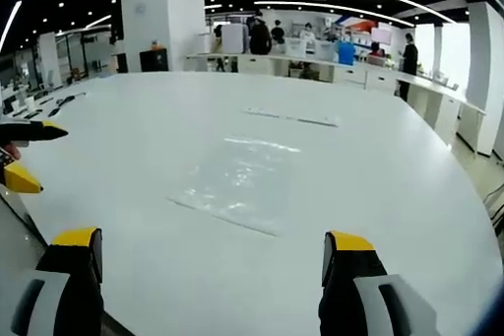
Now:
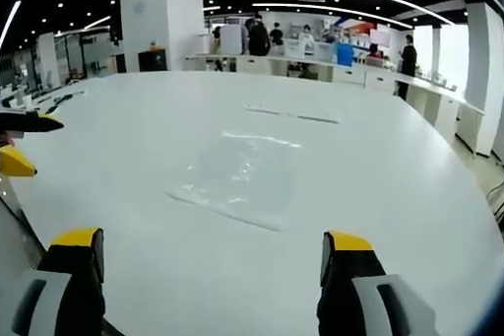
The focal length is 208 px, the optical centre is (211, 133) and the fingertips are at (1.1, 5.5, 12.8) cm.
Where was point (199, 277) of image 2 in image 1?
[200, 279]
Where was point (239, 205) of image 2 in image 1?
[240, 210]
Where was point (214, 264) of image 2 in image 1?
[214, 267]
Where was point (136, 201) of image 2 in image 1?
[138, 206]
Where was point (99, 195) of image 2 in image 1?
[102, 200]
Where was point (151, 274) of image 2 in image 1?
[152, 275]
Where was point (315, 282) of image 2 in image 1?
[316, 282]
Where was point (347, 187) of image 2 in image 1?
[345, 192]
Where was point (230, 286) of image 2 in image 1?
[230, 288]
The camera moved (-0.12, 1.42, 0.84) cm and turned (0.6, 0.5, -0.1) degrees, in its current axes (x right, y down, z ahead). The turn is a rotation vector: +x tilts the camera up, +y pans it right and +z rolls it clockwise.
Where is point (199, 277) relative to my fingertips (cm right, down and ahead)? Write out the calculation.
Match in image 1: (200, 279)
Lens distortion: too large to triangulate
Depth: about 17.0 cm
Right of the camera: about -1.2 cm
Down from the camera: about 14.3 cm
Offset = (right, down, depth) - fingertips = (-1.2, 14.3, 17.0) - (1.1, 5.5, 12.8) = (-2.3, 8.8, 4.2) cm
Would the fingertips close on that exact spot? no
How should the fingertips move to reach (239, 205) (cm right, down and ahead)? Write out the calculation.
Match in image 1: (240, 210)
Lens distortion: small
Corrected for the turn = (240, 210) rotated by (-0.6, -0.5, 0.1) degrees = (238, 212)
Disparity in y = 212 - 205 = 7 px, too small to triangulate
Depth: about 26.4 cm
Right of the camera: about 3.8 cm
Down from the camera: about 9.6 cm
Offset = (right, down, depth) - fingertips = (3.8, 9.6, 26.4) - (1.1, 5.5, 12.8) = (2.7, 4.1, 13.6) cm
Would the fingertips close on that exact spot? no
